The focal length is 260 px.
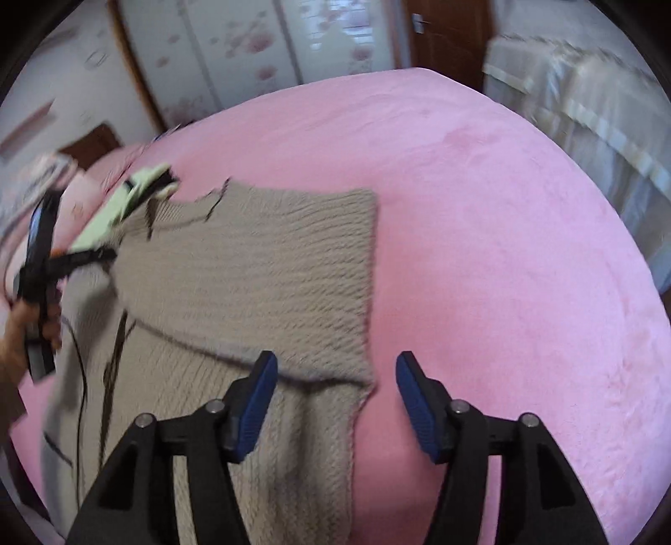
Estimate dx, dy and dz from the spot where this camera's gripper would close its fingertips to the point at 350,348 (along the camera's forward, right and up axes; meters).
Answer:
(0.024, 0.007, 0.000)

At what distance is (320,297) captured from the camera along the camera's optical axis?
183 millimetres

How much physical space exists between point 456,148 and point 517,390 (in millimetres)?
321

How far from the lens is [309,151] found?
37.1 cm

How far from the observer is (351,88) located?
0.68 metres

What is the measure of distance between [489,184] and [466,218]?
0.08 m

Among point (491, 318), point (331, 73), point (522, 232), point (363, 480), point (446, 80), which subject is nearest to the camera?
point (363, 480)

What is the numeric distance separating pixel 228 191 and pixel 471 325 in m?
0.32

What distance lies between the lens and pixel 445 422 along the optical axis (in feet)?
0.23

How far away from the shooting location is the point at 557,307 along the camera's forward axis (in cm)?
14.4

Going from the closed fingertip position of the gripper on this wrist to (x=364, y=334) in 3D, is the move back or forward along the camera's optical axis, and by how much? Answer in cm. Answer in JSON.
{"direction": "forward", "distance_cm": 3.3}

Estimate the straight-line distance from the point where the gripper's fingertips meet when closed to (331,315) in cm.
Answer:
4.6

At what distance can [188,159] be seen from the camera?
1.872 ft

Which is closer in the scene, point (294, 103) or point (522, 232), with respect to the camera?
point (522, 232)

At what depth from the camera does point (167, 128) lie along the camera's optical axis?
5.328ft

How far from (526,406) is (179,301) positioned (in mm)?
303

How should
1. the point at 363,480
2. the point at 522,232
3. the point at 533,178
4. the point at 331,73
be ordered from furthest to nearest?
1. the point at 331,73
2. the point at 533,178
3. the point at 522,232
4. the point at 363,480

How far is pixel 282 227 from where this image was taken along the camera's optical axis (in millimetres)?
244

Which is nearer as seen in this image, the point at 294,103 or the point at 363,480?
the point at 363,480

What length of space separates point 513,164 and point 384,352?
305 mm

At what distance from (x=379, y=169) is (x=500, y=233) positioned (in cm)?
16.5

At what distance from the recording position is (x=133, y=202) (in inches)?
14.50

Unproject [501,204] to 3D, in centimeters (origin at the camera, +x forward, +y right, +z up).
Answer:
(21.5, 17.0, 8.7)

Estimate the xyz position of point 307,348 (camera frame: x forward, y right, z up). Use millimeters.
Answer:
(164, -20, -39)

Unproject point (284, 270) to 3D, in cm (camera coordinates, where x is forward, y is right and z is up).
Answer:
(20.9, -4.3, 1.5)

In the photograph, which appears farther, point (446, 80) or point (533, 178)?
point (446, 80)

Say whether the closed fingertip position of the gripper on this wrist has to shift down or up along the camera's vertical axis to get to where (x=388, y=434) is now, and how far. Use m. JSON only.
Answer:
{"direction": "down", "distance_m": 0.049}
